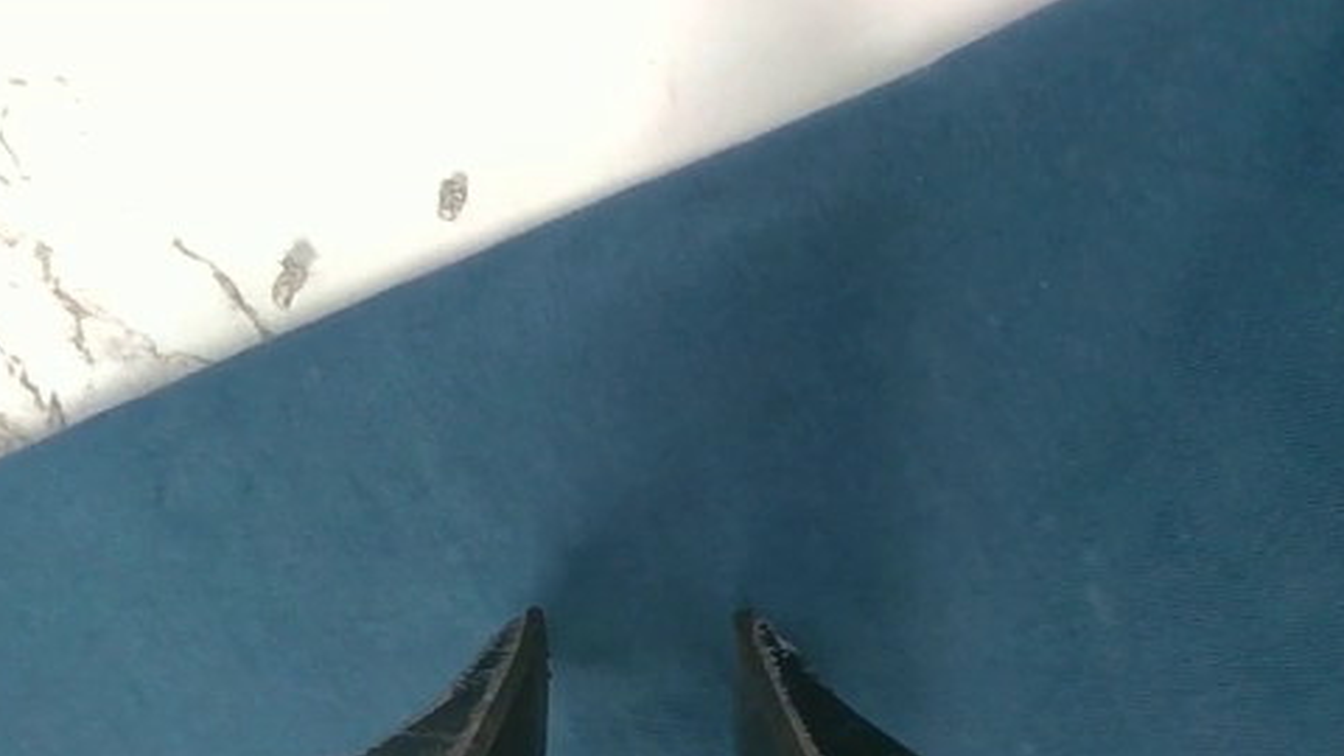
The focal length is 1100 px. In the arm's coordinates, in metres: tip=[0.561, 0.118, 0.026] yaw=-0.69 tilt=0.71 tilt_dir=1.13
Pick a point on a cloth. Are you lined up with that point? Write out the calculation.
Cloth: at (1090, 376)
Going straight down, the gripper lands at: (647, 633)
Error right in the picture ≈ 0.057 m
Error up in the picture ≈ 0.036 m
Picture right, in the arm's axes = (cos(yaw), sin(yaw)) = (cos(-0.69), sin(-0.69)) = (0.771, -0.637)
Picture up, in the arm's axes = (-sin(yaw), cos(yaw)) = (0.637, 0.771)
Move = error right × picture right + error up × picture up = 0.057 × (0.771, -0.637) + 0.036 × (0.637, 0.771) = (0.067, -0.009) m
New position = tip + move = (0.561, 0.118) + (0.067, -0.009) = (0.628, 0.109) m
Length of the move = √(0.067² + (-0.009)²) = 0.068 m
Lined up (within 0.02 m)? 0.068 ≥ 0.02, so no
